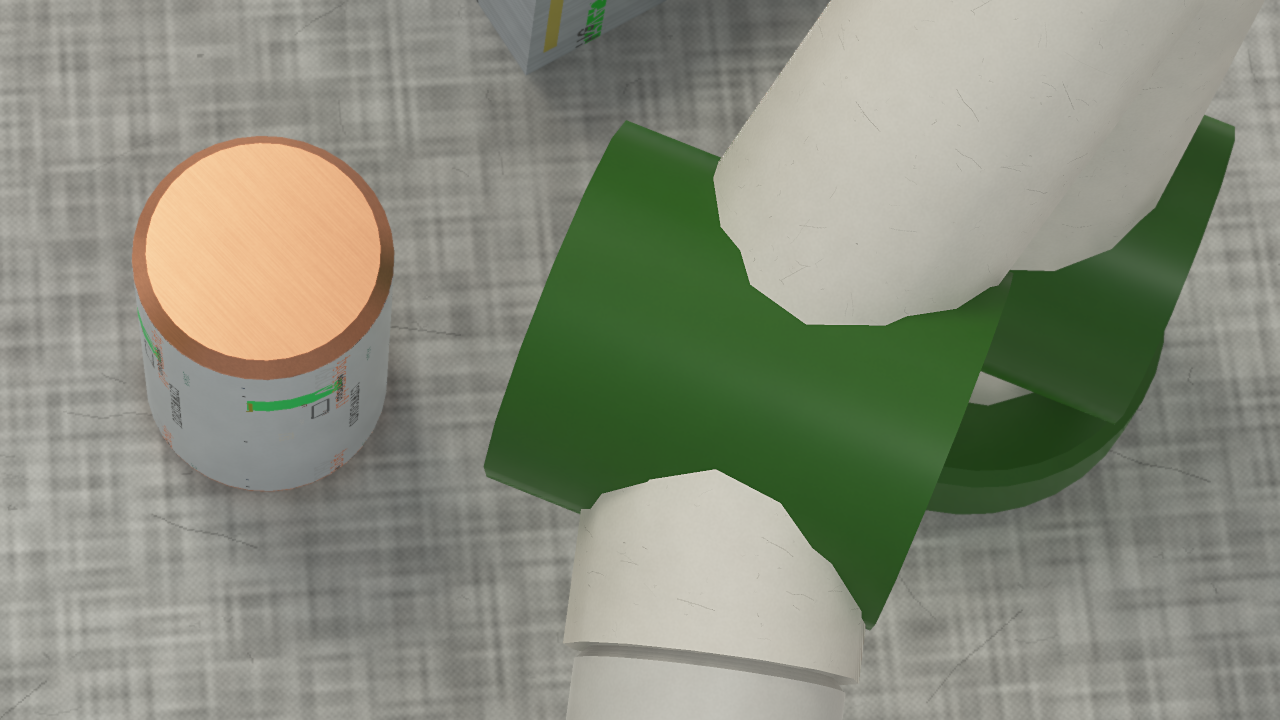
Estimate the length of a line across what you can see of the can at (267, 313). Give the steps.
Physical span ≈ 7.2 cm
Opposite edges: (137, 307), (390, 319)
Span in the image = √((390 - 137)² + (319 - 307)²) = 253 px
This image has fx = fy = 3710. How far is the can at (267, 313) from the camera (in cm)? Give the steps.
Depth = focal length · physical span / span in the image = 3710 · 7.2 / 253 = 105.6 cm
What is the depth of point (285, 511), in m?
1.134
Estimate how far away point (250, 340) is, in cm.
103.6
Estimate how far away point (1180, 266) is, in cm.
102.9
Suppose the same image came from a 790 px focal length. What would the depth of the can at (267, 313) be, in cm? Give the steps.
Depth = focal length · physical span / span in the image = 790 · 7.2 / 253 = 22.5 cm
